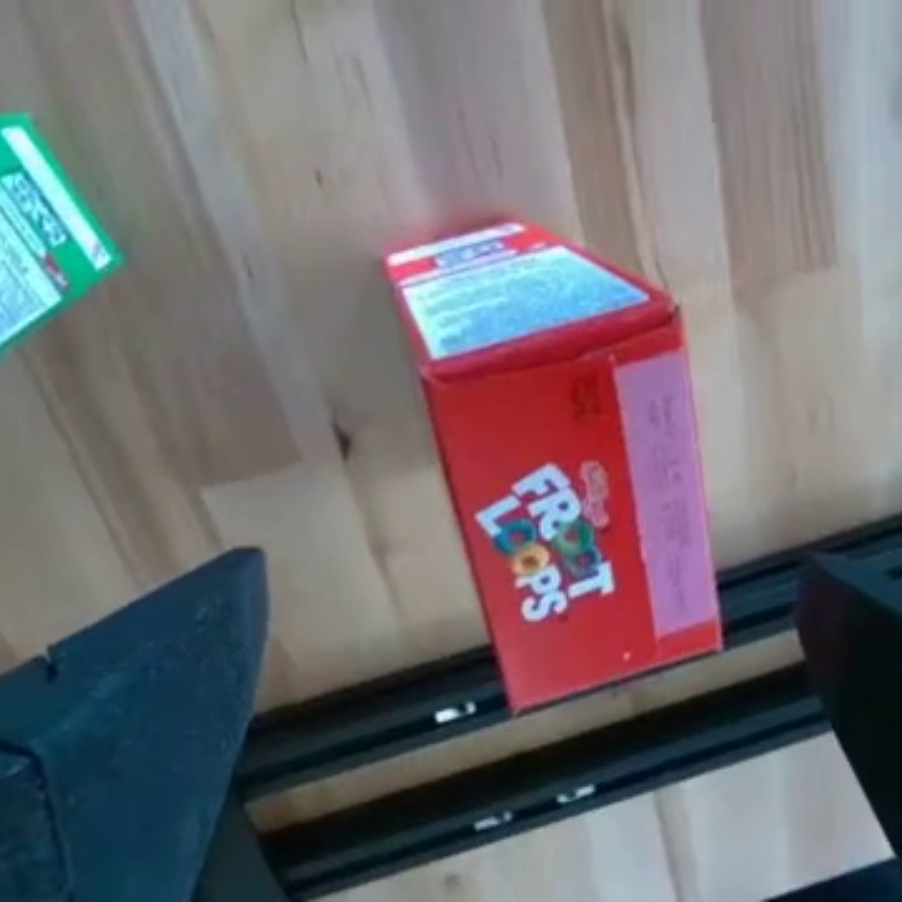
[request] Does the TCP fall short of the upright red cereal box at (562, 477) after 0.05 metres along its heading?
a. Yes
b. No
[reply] b
